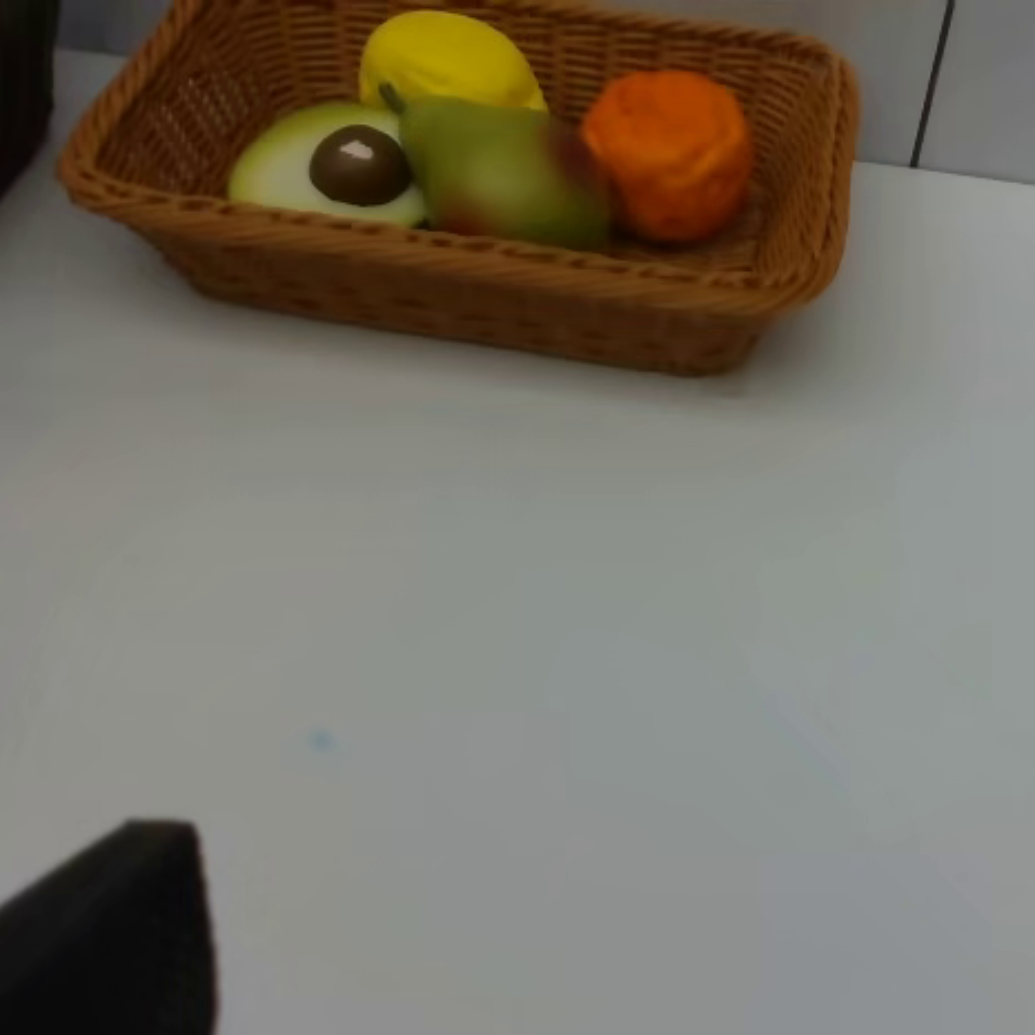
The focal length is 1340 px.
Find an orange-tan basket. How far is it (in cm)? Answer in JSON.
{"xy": [666, 312], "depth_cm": 49.1}
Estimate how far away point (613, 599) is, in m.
0.472
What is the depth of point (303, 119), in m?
0.549
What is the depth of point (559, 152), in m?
0.520
